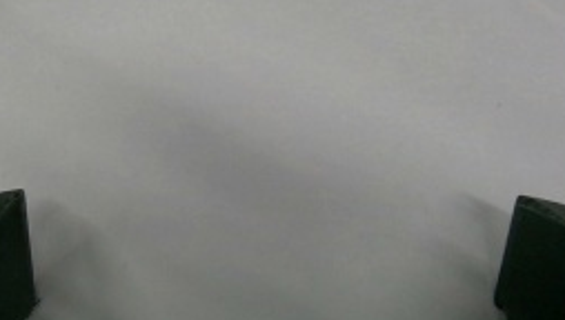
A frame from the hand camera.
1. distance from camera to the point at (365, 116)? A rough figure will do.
The depth is 0.12 m.
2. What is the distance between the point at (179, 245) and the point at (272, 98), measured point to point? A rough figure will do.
Roughly 0.04 m in a straight line.
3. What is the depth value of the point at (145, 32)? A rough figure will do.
Estimated at 0.12 m.
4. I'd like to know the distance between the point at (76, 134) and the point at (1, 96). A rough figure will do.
Roughly 0.02 m in a straight line.
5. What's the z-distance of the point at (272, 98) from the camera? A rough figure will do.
I'd say 0.12 m.
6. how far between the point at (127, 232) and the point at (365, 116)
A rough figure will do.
Estimated: 0.06 m.
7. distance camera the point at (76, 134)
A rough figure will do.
Roughly 0.11 m.
